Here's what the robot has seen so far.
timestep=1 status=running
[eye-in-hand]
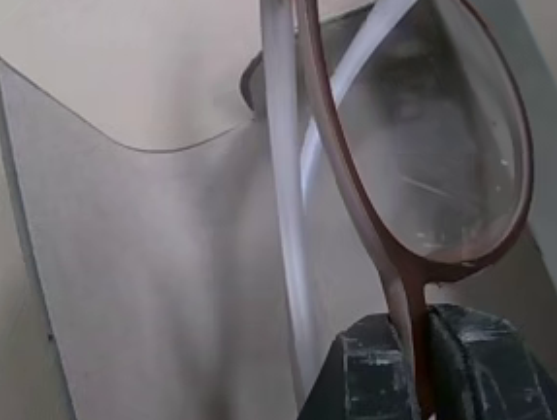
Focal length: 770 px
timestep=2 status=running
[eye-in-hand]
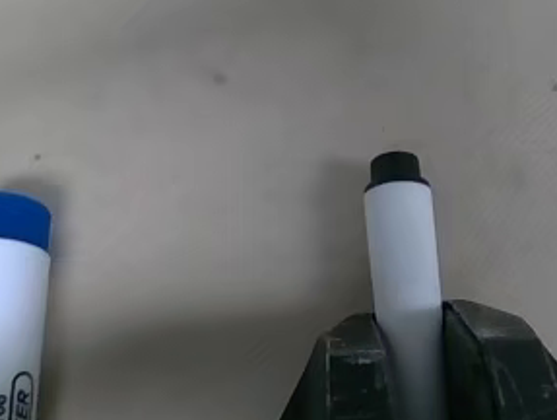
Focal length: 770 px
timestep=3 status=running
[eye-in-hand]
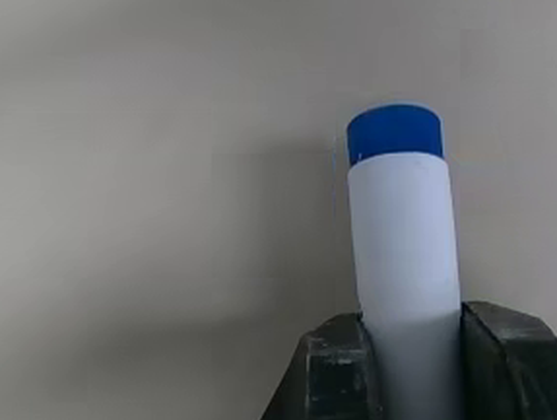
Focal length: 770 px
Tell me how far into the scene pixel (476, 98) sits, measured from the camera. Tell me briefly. 4.5 in or so.
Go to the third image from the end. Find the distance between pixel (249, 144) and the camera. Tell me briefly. About 7.0 in from the camera.
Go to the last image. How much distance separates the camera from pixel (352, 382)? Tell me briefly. Roughly 3.0 in.
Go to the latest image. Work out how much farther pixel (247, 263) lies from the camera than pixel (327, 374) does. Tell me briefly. Pixel (247, 263) is 1.4 in farther back.
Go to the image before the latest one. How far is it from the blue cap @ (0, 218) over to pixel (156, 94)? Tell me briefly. Looks like 1.3 in.
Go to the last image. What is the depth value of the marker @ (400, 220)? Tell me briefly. 3.7 in or so.
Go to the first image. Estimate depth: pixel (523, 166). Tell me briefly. Depth: 5.0 in.
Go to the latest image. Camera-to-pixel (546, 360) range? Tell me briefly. About 2.9 in from the camera.
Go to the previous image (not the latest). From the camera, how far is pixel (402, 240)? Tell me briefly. Close to 3.8 in.
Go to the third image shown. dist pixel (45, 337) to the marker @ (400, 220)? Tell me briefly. Somewhere around 2.1 in.
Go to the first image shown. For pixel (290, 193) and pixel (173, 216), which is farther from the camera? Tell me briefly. My answer is pixel (173, 216).
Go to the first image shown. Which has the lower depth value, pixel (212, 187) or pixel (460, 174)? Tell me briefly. Pixel (460, 174) is the nearer one.
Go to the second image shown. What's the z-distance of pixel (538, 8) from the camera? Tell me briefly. About 4.9 in.
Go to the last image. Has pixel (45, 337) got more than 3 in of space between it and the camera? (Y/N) Y
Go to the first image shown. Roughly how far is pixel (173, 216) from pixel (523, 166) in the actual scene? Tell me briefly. That's roughly 3.0 in.
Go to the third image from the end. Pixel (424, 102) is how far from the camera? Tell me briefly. 5.4 in, roughly.
